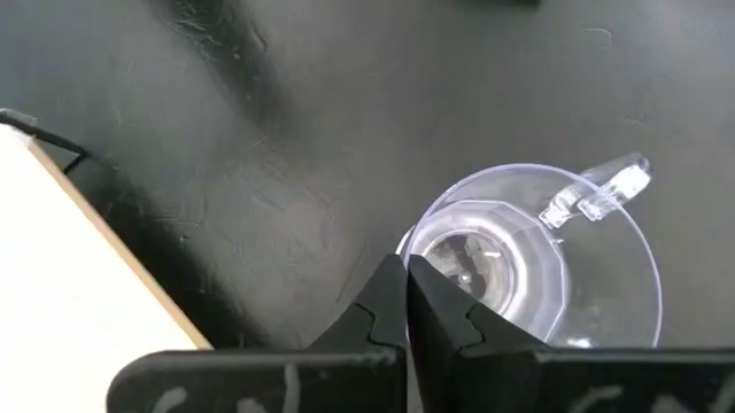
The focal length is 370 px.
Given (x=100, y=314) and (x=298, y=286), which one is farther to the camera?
(x=298, y=286)

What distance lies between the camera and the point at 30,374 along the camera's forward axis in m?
0.167

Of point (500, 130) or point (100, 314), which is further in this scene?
point (500, 130)

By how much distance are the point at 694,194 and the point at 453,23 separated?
0.175 metres

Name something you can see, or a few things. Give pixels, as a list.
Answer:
- handle (597, 196)
- clear glass cup (534, 270)

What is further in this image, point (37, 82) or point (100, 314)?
point (37, 82)

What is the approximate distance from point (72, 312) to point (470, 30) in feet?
0.869

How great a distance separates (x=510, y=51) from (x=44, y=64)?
11.75 inches

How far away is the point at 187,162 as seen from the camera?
0.740 feet

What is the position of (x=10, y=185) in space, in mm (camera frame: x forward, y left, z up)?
(179, 175, 12)

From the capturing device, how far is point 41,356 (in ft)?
0.551

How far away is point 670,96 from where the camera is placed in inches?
8.76

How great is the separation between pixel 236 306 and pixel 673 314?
246 millimetres

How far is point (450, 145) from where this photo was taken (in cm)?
22.2

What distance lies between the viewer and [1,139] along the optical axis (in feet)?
0.598

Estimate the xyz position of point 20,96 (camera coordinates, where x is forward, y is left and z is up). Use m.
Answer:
(0.235, 0.224, 0.072)

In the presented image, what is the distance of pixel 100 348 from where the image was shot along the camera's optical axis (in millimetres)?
168

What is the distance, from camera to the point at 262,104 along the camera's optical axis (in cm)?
23.0
